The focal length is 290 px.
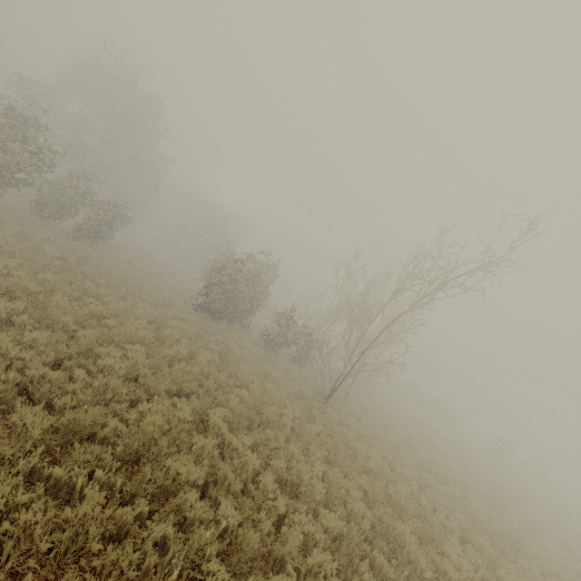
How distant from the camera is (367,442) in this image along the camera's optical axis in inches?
506

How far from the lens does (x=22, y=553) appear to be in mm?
3281

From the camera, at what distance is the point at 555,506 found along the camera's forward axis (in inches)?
1014

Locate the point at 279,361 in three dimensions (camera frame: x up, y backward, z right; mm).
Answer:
(-4830, -19688, -769)

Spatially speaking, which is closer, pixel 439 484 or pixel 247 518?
pixel 247 518

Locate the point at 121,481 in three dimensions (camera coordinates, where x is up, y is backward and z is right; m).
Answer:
(-2.96, -4.50, -2.62)

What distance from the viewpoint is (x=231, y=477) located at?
5.39 m

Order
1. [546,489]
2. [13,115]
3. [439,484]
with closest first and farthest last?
[439,484]
[13,115]
[546,489]

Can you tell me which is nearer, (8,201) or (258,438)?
(258,438)

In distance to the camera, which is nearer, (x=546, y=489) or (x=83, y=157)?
(x=83, y=157)

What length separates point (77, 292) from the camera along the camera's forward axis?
447 inches

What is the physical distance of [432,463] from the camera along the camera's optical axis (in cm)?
1666

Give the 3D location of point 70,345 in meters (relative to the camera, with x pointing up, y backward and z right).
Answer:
(-1.40, -7.41, -5.61)

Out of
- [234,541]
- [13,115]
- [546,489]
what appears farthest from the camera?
[546,489]

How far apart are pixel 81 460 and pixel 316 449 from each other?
699 cm

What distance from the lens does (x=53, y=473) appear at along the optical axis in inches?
162

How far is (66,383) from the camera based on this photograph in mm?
5762

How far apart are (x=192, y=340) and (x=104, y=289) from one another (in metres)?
4.58

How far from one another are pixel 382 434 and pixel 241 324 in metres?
12.3

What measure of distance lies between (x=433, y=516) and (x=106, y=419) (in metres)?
10.1

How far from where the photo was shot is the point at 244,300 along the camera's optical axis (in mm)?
22859
